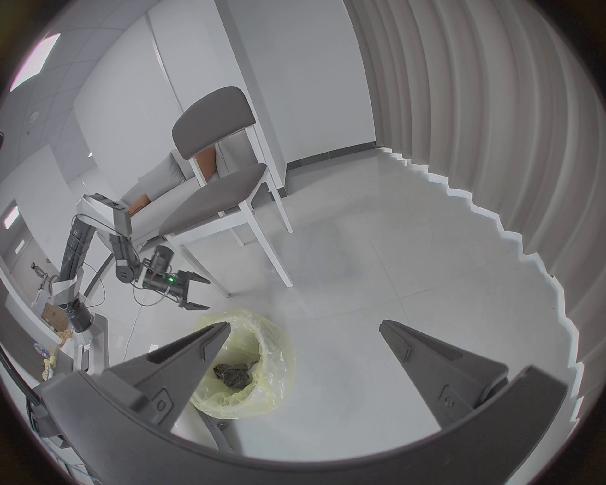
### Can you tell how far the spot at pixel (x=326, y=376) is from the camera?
roughly 45.0cm

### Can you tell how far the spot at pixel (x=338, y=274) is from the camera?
roughly 76.6cm

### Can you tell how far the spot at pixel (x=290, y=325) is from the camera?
roughly 62.0cm

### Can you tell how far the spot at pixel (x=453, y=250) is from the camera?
roughly 70.2cm

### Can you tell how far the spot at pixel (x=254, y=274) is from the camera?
roughly 87.3cm

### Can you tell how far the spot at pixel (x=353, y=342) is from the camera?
roughly 52.0cm

